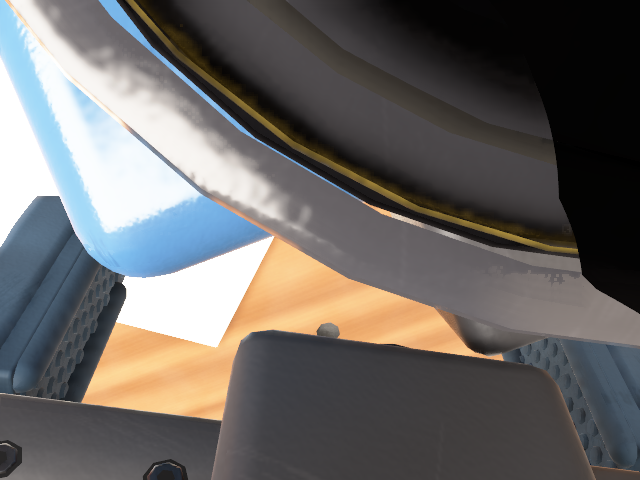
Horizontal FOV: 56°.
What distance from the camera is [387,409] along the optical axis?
1.99 inches

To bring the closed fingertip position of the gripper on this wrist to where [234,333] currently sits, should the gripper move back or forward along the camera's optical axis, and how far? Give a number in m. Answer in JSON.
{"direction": "forward", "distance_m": 0.294}

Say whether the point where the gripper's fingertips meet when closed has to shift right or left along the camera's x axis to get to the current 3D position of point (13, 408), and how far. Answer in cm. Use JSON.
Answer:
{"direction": "left", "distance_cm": 3.7}

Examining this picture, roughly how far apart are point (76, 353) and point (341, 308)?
1.082 feet

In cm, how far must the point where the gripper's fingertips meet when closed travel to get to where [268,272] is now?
25.9

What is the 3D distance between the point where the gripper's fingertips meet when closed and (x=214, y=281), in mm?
267

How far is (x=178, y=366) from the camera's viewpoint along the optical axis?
1.558ft

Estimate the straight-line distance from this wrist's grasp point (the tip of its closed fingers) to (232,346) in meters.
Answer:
0.323

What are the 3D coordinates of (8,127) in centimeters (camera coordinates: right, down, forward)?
(-17.3, -6.2, 33.2)

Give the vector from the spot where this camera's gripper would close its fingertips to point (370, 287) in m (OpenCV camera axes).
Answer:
(0.034, 0.039, 0.267)

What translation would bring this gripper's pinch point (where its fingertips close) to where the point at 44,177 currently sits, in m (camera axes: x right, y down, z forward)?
(-0.165, -0.031, 0.196)

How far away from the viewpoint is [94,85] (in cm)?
2.3

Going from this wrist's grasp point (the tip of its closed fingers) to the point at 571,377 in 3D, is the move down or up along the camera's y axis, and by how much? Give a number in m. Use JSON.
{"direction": "down", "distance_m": 0.033}

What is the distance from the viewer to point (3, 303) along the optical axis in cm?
9.4

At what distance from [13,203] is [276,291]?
177 mm

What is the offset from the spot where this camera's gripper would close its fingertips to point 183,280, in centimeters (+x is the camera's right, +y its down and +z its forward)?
(-9.6, 3.4, 25.3)

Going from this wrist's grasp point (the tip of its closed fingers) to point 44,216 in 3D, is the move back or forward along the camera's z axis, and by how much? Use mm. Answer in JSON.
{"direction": "back", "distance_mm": 44}

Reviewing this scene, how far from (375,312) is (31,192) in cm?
24.4

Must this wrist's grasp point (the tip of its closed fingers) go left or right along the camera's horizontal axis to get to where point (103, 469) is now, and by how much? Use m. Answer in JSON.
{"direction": "left", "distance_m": 0.026}

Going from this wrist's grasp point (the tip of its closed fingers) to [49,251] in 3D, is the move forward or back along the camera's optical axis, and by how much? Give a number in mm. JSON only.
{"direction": "back", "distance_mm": 52}
